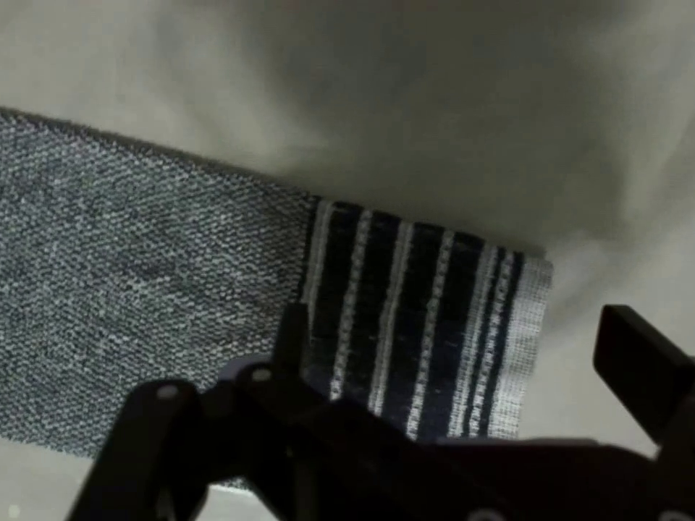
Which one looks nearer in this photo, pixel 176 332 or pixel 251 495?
pixel 176 332

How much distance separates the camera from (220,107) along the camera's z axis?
0.258 metres

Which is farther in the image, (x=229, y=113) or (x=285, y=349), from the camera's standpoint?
(x=229, y=113)

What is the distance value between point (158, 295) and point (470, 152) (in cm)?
16.2

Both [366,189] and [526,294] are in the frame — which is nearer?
[526,294]

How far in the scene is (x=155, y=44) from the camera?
0.258 meters

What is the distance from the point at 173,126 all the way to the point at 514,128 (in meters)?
0.163

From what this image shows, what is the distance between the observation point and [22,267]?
0.257 metres

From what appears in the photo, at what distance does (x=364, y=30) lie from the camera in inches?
9.83

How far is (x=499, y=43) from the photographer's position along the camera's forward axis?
24.6cm

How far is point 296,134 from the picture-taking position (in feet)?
0.840

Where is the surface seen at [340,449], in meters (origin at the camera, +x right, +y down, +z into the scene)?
(-0.001, 0.031, 0.085)

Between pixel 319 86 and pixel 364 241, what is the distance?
7.8 centimetres

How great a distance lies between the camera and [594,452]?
0.305 ft

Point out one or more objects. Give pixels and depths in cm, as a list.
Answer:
- towel (393,311): 24.7 cm

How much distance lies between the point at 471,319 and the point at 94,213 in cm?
18.5

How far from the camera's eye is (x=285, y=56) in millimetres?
253

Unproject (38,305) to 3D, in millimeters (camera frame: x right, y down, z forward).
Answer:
(-147, 22, 257)
